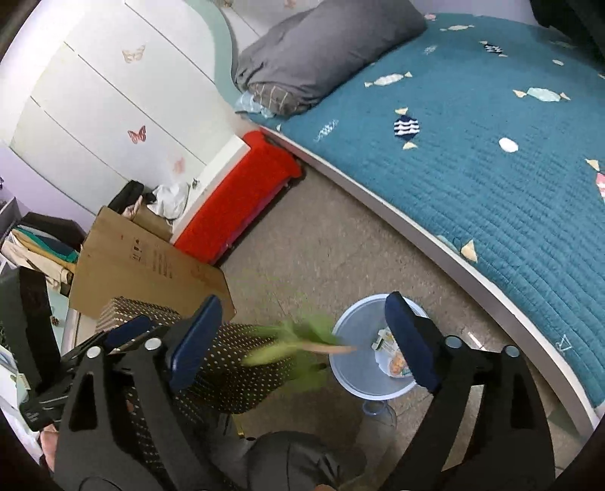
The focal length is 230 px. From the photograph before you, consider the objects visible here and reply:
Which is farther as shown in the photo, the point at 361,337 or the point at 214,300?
the point at 361,337

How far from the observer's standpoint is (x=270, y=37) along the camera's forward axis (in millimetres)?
880

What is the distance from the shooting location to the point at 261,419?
2.468 feet

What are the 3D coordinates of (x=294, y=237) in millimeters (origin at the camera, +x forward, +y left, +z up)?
(1146, 46, -22)

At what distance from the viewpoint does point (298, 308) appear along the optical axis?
937 mm

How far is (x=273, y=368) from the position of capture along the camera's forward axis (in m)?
0.357

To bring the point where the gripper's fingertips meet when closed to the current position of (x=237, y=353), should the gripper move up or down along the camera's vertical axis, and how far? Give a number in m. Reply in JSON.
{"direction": "down", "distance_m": 0.150}

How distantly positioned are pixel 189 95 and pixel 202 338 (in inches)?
56.12

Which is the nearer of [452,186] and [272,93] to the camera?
[452,186]

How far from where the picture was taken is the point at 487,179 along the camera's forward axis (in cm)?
29.7

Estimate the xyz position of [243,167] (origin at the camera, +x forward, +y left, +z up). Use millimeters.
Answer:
(1113, 302, 332)

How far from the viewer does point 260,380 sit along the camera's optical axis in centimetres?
34.0

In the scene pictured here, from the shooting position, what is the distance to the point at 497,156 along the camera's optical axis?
0.297 metres

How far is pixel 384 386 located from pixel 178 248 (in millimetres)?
1178

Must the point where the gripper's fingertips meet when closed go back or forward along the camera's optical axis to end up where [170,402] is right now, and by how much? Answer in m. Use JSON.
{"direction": "back", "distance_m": 0.086}

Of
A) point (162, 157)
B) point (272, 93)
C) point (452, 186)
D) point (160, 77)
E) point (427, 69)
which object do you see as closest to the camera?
point (452, 186)

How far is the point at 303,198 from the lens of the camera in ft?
4.069

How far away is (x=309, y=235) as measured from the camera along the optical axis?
109.0 centimetres

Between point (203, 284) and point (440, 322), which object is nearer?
point (440, 322)

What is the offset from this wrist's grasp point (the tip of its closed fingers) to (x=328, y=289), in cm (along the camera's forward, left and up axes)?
(76.9, -9.7, -18.5)

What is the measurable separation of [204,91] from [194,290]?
110.2cm

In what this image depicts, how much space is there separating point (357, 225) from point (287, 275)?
1.268ft

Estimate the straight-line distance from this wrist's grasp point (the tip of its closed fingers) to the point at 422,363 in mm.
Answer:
76

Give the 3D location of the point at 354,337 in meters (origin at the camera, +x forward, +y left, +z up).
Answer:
(0.583, -0.137, -0.284)

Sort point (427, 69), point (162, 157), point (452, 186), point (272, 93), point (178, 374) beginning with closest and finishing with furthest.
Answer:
point (178, 374) < point (452, 186) < point (427, 69) < point (272, 93) < point (162, 157)

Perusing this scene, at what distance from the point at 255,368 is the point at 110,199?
1477mm

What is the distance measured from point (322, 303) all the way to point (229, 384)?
598mm
